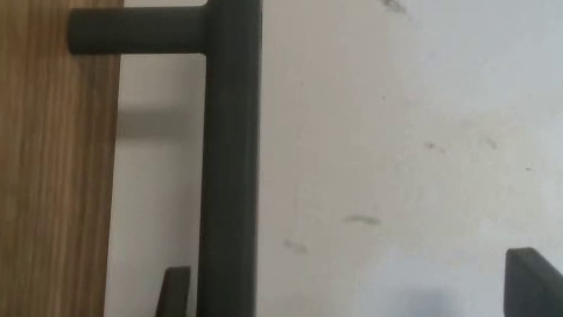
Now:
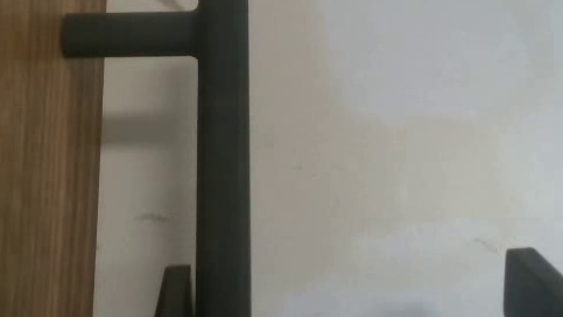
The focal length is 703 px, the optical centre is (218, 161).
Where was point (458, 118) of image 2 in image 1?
out of view
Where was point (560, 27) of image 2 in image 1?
out of view
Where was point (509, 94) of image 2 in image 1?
out of view
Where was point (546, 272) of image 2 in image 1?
on the gripper
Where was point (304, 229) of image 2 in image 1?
[535, 236]
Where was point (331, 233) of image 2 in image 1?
out of view
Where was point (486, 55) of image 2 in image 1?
out of view
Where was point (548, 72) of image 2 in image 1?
out of view
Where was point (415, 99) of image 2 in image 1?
out of view
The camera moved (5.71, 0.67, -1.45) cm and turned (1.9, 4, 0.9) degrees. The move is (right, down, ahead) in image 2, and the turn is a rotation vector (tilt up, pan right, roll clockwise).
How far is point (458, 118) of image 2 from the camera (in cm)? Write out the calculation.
Match in image 1: out of view, so can't triangulate
Depth by eye ≈ 26.1 cm
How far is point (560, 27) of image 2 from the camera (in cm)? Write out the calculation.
Match in image 1: out of view, so can't triangulate
Depth by eye ≈ 26.6 cm
